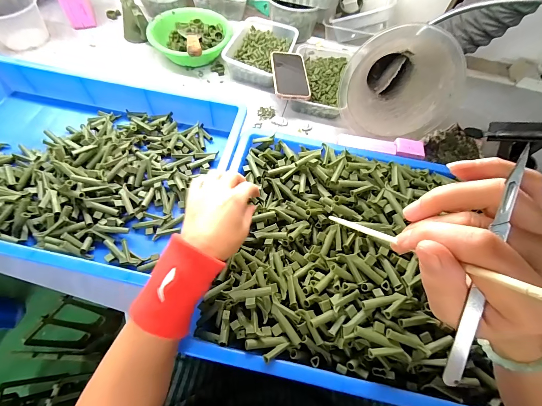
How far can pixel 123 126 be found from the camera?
22.41 inches

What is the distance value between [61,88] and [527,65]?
1.231 metres

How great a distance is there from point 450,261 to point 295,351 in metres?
0.255

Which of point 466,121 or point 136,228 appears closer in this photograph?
point 136,228

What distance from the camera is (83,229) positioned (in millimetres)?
442

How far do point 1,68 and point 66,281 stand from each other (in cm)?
49.6

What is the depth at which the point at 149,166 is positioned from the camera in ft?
1.625

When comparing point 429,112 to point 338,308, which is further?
point 429,112

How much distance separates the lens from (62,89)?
589 millimetres

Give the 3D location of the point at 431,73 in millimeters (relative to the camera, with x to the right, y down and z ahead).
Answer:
(325, -263, 541)

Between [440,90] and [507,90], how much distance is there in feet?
1.356

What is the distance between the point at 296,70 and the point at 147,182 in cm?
41.9

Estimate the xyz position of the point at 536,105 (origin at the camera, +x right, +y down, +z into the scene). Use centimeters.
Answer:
(75.2, -27.6, 75.7)

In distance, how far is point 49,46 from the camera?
69.8 cm

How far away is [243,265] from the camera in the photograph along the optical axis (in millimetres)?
387

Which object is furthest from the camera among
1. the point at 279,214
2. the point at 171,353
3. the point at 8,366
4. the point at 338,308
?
the point at 8,366

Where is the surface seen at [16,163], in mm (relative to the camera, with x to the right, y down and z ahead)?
(-472, -73, 494)

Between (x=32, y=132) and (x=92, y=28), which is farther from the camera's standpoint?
(x=92, y=28)

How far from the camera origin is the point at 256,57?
0.686 m

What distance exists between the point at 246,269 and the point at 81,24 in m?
0.845

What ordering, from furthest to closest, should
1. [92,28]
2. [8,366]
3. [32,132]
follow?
[8,366] → [92,28] → [32,132]

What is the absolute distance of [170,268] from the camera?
274 mm

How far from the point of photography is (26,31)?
68.3 centimetres
